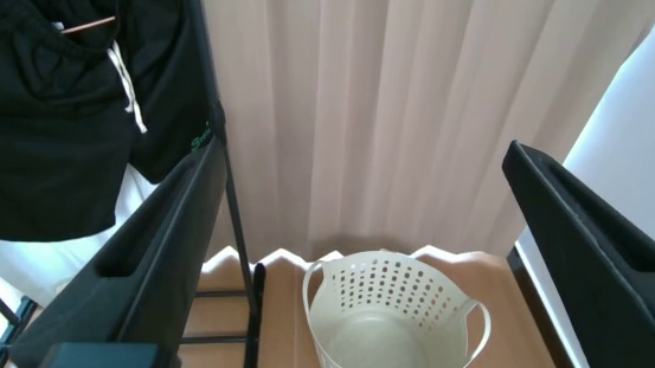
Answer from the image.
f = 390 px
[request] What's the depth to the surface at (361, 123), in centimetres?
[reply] ~103.8cm
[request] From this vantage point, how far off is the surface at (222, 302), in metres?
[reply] ~1.342m
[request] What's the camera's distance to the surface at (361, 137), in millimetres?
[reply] ~1069mm
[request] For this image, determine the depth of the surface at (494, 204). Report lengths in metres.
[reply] ~1.294m
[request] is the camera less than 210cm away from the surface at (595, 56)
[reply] yes
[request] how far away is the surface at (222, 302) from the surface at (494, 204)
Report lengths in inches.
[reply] ~39.3in
